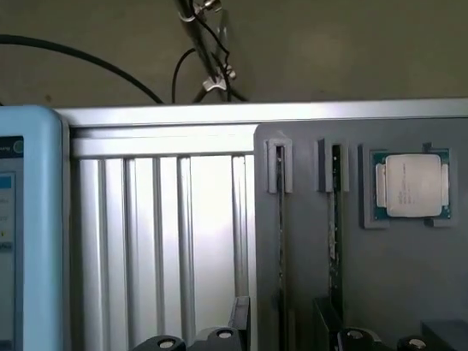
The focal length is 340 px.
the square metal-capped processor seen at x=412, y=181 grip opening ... 5.0 cm
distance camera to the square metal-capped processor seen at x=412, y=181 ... 22.3 cm
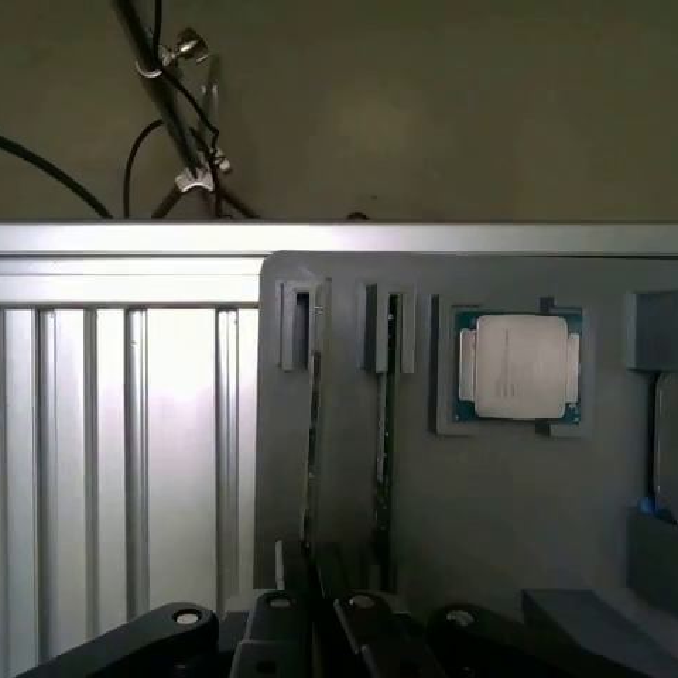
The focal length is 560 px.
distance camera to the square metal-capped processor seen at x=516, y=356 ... 22.1 cm
